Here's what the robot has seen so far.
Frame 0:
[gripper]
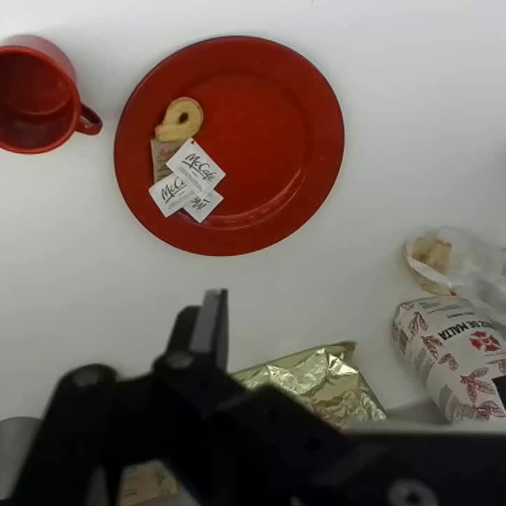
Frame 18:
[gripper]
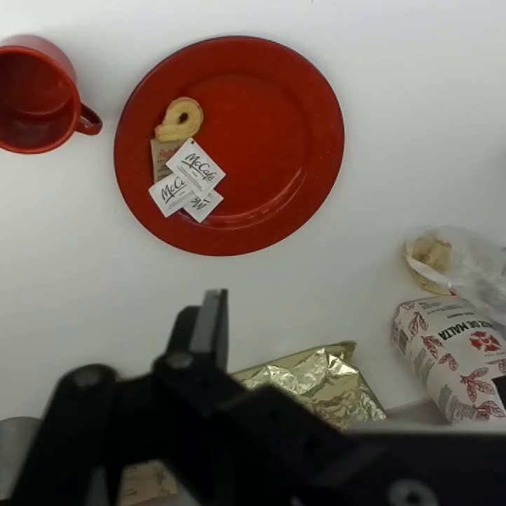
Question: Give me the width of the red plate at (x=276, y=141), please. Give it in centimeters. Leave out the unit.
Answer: 24.9

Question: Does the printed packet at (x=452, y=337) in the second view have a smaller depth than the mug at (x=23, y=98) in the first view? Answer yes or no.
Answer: no

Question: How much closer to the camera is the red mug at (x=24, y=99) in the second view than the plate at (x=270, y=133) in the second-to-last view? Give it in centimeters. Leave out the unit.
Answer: 8.4

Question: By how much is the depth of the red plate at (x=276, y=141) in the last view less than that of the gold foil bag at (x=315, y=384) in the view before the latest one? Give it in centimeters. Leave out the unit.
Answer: 17.7

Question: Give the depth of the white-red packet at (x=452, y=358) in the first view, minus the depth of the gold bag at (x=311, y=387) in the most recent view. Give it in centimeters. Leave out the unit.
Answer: -11.0

